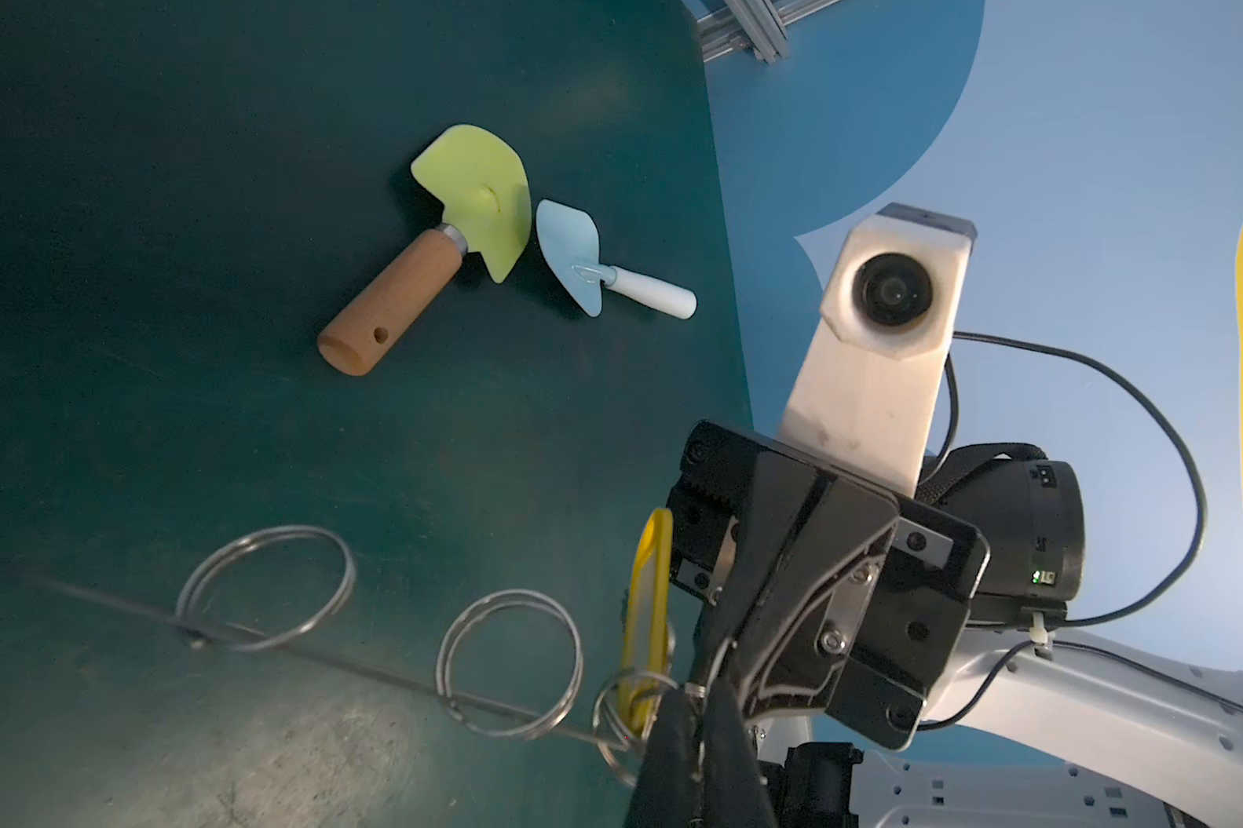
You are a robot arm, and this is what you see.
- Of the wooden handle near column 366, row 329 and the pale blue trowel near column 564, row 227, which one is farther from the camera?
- the pale blue trowel
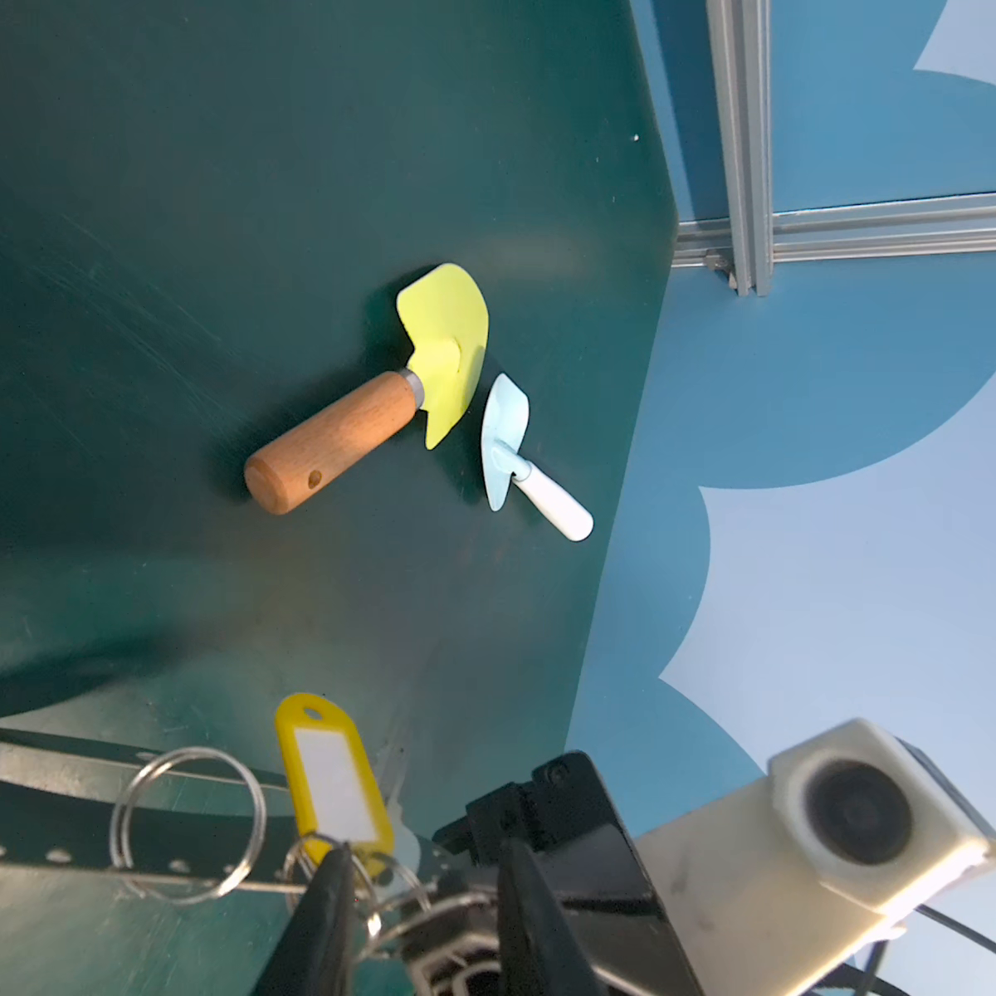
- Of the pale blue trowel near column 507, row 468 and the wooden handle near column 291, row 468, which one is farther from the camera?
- the pale blue trowel
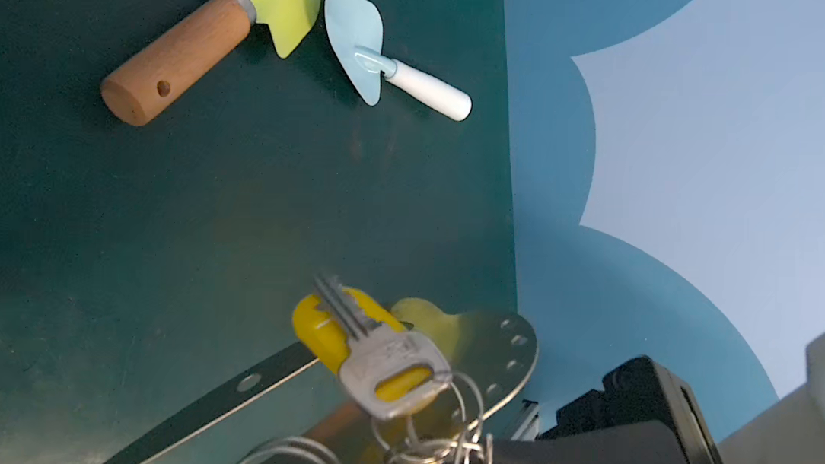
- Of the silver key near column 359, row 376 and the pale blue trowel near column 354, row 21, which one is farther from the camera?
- the pale blue trowel
